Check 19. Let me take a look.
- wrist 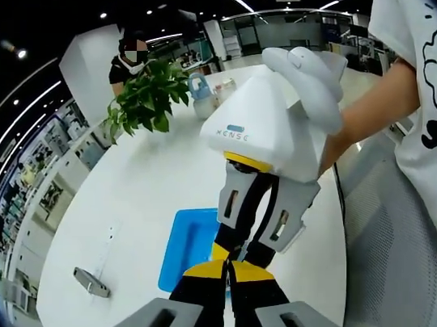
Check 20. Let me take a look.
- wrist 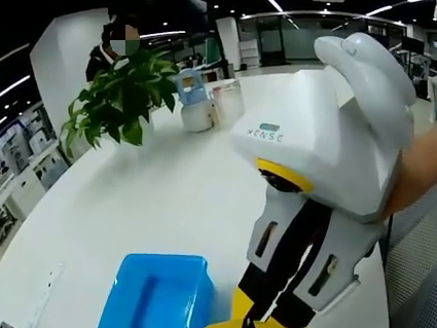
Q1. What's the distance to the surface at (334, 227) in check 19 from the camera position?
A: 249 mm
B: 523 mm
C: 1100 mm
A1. A

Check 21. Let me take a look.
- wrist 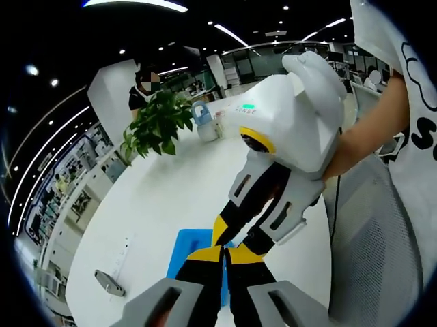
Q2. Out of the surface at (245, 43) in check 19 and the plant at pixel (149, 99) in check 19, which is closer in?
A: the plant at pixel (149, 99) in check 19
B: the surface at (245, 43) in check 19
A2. A

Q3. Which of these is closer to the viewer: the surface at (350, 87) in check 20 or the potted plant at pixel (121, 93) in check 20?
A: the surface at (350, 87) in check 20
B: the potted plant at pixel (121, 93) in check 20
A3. A

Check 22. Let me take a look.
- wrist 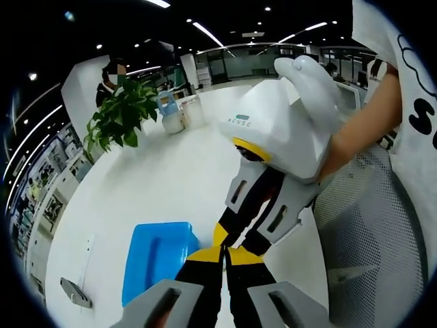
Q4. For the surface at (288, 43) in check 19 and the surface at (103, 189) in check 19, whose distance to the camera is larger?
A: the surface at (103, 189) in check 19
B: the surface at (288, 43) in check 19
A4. B

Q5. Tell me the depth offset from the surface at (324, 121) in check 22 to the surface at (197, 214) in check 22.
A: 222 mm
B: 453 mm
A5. A

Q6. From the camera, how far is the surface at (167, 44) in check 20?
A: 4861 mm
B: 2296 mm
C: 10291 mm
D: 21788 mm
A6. A

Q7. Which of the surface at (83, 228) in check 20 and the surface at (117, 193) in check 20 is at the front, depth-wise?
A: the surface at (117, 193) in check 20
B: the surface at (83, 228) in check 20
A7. B

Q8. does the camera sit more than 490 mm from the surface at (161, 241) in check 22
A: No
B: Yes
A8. A

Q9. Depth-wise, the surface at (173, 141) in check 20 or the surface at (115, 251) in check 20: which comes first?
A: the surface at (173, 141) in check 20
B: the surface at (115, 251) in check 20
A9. B

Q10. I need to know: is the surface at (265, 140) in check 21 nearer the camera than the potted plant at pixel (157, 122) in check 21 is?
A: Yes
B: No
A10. A

